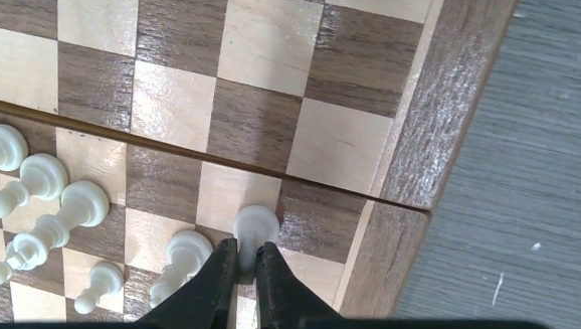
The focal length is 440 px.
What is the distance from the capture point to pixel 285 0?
14.0 cm

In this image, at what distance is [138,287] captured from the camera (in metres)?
0.189

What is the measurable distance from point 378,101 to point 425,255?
0.081 m

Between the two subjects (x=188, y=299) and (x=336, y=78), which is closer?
(x=188, y=299)

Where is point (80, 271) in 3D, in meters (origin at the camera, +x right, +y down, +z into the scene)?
(-0.097, 0.049, 0.190)

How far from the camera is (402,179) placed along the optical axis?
153 millimetres

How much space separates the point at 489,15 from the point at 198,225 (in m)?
0.122

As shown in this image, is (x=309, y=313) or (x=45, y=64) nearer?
(x=309, y=313)

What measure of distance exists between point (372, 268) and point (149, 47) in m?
0.115

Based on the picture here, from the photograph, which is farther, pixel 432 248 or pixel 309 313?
pixel 432 248

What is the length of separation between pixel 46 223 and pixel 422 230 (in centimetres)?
13.4

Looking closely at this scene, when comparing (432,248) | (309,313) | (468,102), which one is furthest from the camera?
(432,248)

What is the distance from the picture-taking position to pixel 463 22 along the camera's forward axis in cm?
13.5

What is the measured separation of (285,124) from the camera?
0.501 feet

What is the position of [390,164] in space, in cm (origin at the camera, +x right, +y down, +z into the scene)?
(3.4, 0.0, 15.2)

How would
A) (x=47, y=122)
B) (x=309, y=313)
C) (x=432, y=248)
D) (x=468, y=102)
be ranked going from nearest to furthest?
(x=309, y=313) < (x=468, y=102) < (x=47, y=122) < (x=432, y=248)

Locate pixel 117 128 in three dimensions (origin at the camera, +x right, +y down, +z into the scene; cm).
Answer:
(-6.6, -1.4, 16.2)

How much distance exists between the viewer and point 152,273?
0.185 metres

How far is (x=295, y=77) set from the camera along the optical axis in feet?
0.483

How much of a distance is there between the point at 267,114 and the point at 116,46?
0.059 metres

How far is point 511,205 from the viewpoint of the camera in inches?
7.04

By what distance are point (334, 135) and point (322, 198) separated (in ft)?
0.079

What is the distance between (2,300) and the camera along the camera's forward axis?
0.205 meters
